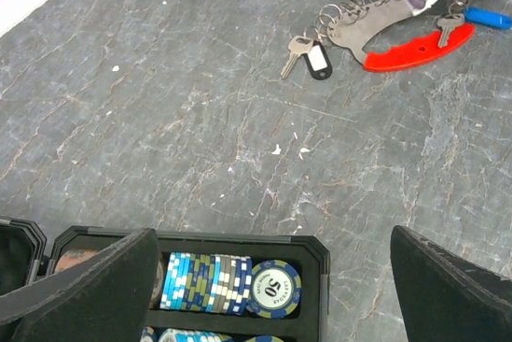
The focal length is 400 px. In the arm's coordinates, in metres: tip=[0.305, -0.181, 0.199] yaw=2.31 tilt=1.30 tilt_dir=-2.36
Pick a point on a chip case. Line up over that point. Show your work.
Chip case: pixel (322, 268)
Spot straight below the gripper: (300, 292)
Offset right in the picture ≈ 0.015 m
Offset up in the picture ≈ 0.015 m
Picture right, in the arm's axes = (cos(yaw), sin(yaw)) = (cos(2.31), sin(2.31)) = (-0.674, 0.739)
Picture up, in the arm's axes = (-sin(yaw), cos(yaw)) = (-0.739, -0.674)
Move = offset right × picture right + offset up × picture up = 0.015 × (-0.674, 0.739) + 0.015 × (-0.739, -0.674) = (-0.021, 0.001) m
Goal = tip + move = (0.305, -0.181) + (-0.021, 0.001) = (0.284, -0.180) m
Length of the move = √((-0.021)² + 0.001²) = 0.021 m
Lined up before the move (within 0.02 m)? 0.021 ≥ 0.02, so no
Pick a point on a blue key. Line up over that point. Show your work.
Blue key: pixel (487, 19)
Spot straight below the gripper: (300, 292)
Offset right in the picture ≈ 0.188 m
Offset up in the picture ≈ 0.264 m
Picture right, in the arm's axes = (cos(yaw), sin(yaw)) = (cos(2.31), sin(2.31)) = (-0.674, 0.739)
Picture up, in the arm's axes = (-sin(yaw), cos(yaw)) = (-0.739, -0.674)
Move = offset right × picture right + offset up × picture up = 0.188 × (-0.674, 0.739) + 0.264 × (-0.739, -0.674) = (-0.322, -0.039) m
Goal = tip + move = (0.305, -0.181) + (-0.322, -0.039) = (-0.017, -0.220) m
Length of the move = √((-0.322)² + (-0.039)²) = 0.324 m
Lined up before the move (within 0.02 m)? 0.324 ≥ 0.02, so no
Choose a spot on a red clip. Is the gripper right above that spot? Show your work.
Red clip: pixel (412, 51)
Spot straight below the gripper: (300, 292)
Offset right in the picture ≈ 0.112 m
Offset up in the picture ≈ 0.235 m
Picture right, in the arm's axes = (cos(yaw), sin(yaw)) = (cos(2.31), sin(2.31)) = (-0.674, 0.739)
Picture up, in the arm's axes = (-sin(yaw), cos(yaw)) = (-0.739, -0.674)
Move = offset right × picture right + offset up × picture up = 0.112 × (-0.674, 0.739) + 0.235 × (-0.739, -0.674) = (-0.249, -0.076) m
Goal = tip + move = (0.305, -0.181) + (-0.249, -0.076) = (0.056, -0.257) m
Length of the move = √((-0.249)² + (-0.076)²) = 0.260 m
Lined up (within 0.02 m)? 0.260 ≥ 0.02, so no
